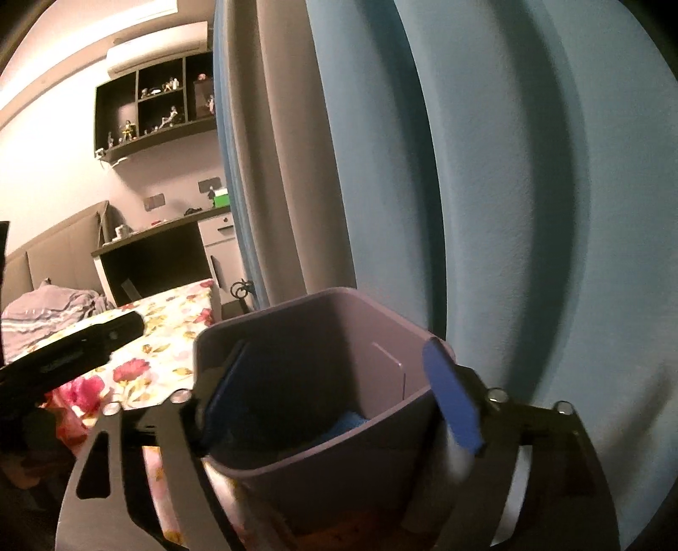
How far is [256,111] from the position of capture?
1.247 feet

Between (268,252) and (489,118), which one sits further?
(268,252)

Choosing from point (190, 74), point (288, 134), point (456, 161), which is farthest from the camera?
point (190, 74)

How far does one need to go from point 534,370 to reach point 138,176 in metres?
2.235

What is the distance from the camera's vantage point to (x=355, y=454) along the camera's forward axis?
150 millimetres

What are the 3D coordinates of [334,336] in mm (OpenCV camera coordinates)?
(-4, 89, 388)

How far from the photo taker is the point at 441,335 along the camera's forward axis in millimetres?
250

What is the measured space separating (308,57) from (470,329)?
38.4 cm

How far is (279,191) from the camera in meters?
0.428

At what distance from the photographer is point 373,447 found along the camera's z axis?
0.158 m

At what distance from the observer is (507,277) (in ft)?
0.431

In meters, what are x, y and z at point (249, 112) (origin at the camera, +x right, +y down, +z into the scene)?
(-0.154, -0.292, 0.380)

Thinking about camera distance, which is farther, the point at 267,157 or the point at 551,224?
the point at 267,157

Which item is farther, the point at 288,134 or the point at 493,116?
the point at 288,134

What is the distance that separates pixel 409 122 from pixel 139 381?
43.7 centimetres

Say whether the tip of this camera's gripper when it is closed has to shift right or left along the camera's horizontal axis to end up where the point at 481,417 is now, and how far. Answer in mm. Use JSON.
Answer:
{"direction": "right", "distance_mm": 43}

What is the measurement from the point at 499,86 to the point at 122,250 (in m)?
1.904

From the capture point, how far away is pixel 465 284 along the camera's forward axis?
16.8cm

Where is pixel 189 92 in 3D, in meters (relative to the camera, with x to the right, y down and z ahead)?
(-1.013, -1.266, 1.246)

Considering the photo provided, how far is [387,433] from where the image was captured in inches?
6.30

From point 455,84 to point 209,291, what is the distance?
1.931 feet

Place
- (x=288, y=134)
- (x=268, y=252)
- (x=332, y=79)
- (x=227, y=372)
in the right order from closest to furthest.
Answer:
1. (x=227, y=372)
2. (x=332, y=79)
3. (x=288, y=134)
4. (x=268, y=252)

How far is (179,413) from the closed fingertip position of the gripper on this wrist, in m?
0.084

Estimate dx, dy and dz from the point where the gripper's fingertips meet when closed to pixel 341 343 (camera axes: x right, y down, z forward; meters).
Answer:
(0.006, 0.065, 0.264)

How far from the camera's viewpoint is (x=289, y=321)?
0.356 metres

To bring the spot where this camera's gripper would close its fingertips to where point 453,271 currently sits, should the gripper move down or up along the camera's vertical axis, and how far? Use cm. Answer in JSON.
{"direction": "up", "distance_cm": 4.1}

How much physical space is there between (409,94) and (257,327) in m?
0.321
